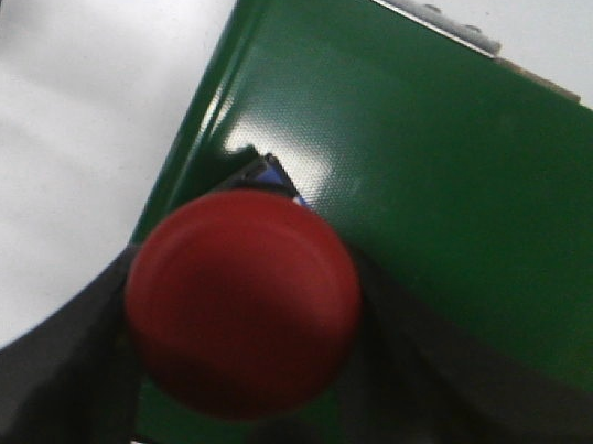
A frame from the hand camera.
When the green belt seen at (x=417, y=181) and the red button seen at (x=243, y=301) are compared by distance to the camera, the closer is the red button.
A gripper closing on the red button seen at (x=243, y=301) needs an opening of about four centimetres.
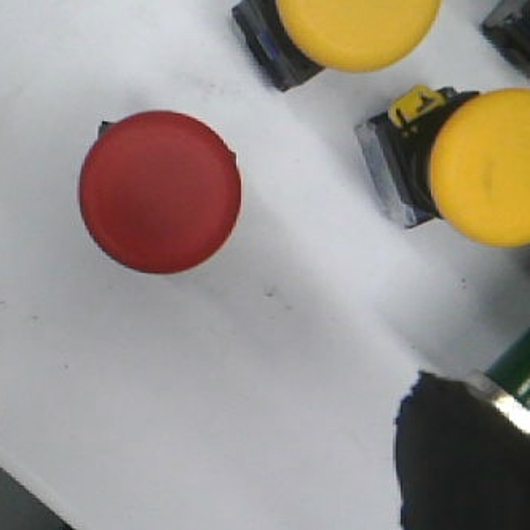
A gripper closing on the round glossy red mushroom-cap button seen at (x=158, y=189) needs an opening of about four centimetres.
